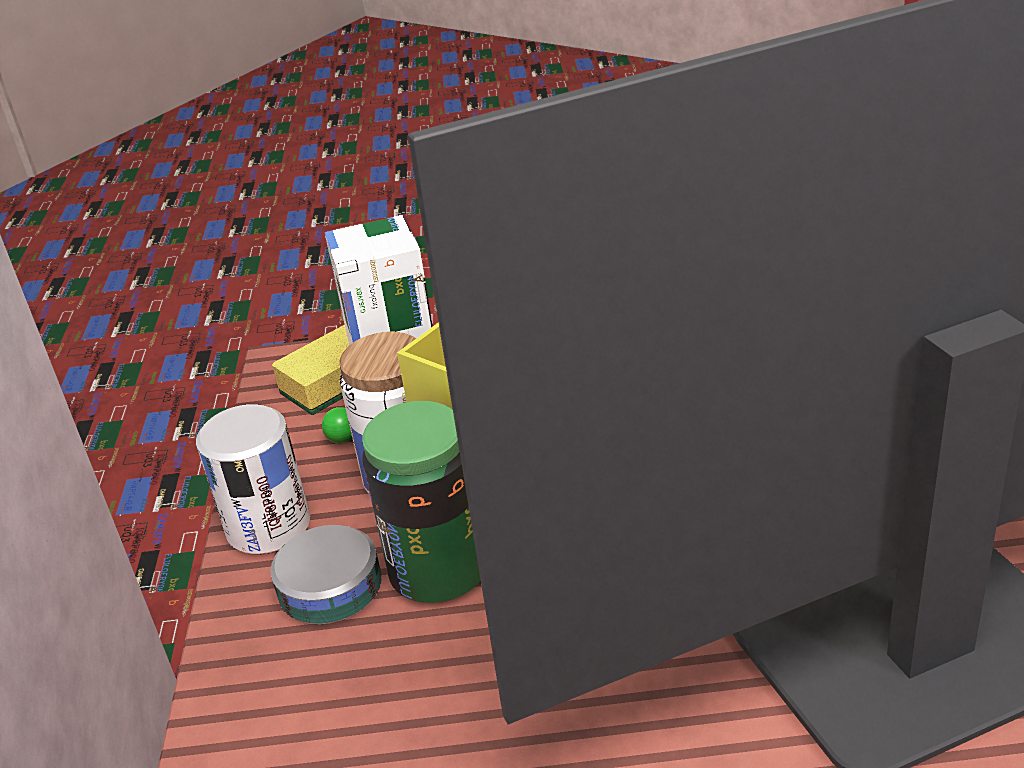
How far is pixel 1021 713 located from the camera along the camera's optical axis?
31.28 inches

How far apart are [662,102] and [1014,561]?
0.559 meters

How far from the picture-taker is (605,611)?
0.704 meters

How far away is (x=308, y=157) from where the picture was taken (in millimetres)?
3665

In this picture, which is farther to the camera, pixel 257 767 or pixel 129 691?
pixel 129 691

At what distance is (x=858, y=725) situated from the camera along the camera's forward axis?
0.795m

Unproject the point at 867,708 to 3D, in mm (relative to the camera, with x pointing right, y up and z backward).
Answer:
(241, -220, -805)

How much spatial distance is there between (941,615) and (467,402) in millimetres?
403

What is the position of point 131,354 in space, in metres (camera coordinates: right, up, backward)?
(-0.906, 0.070, -2.826)

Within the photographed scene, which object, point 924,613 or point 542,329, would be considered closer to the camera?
point 542,329

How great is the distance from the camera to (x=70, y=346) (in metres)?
2.885

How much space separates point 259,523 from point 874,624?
49.2cm

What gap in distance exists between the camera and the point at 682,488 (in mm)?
675

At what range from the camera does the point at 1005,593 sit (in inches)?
34.50

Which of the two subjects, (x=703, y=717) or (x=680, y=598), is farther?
(x=703, y=717)

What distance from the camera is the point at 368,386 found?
0.971 meters

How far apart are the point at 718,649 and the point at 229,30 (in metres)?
3.835
